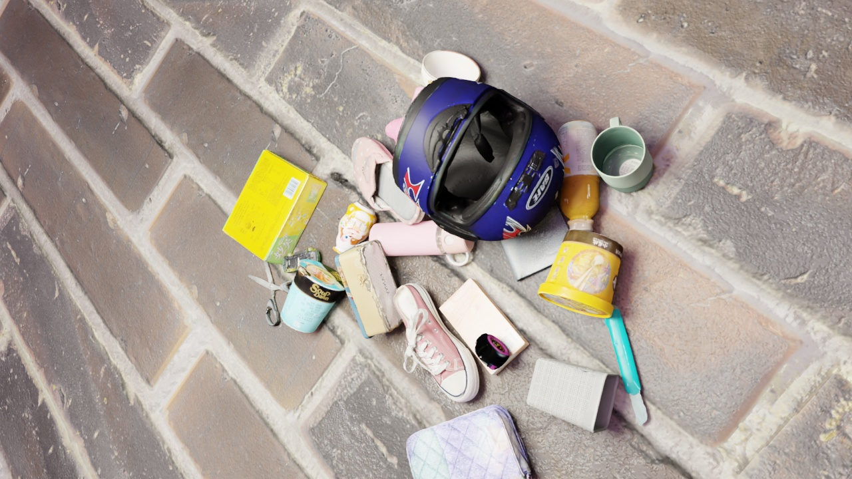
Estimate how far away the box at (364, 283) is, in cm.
114.0
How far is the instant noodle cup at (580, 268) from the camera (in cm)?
97.5
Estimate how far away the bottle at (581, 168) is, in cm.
102.8
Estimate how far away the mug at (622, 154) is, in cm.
98.2
